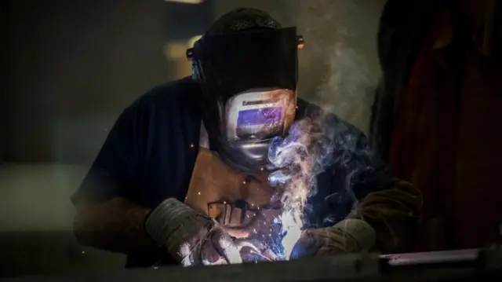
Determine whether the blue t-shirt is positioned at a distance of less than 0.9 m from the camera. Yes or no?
no
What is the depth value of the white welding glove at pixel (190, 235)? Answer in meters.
roughly 1.87 m
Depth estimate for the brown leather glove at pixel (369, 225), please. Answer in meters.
roughly 1.96 m
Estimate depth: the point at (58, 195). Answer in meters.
roughly 1.85 m
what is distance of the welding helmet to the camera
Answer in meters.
roughly 1.87 m
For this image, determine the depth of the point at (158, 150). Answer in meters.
roughly 1.88 m
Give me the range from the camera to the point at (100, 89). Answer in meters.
roughly 1.85 m
